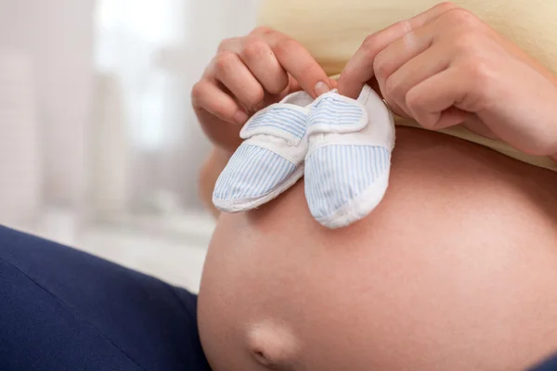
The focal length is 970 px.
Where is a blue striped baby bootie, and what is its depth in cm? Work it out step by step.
Location: (348, 156)
Edges: (337, 226), (367, 85)
Size in pixels = √((367 − 337)² + (226 − 85)²) = 144 px
Actual size ≈ 8.7 cm
Depth = focal length × actual size / size in pixels = 970 × 8.7 / 144 = 58.6 cm
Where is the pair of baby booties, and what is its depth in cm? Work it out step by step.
Location: (315, 154)
Edges: (218, 178), (393, 139)
Size in pixels = √((393 − 218)² + (178 − 139)²) = 179 px
Actual size ≈ 11.1 cm
Depth = focal length × actual size / size in pixels = 970 × 11.1 / 179 = 60.2 cm
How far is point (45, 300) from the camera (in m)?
0.65
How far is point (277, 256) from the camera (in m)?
0.61
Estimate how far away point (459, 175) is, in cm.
60.4
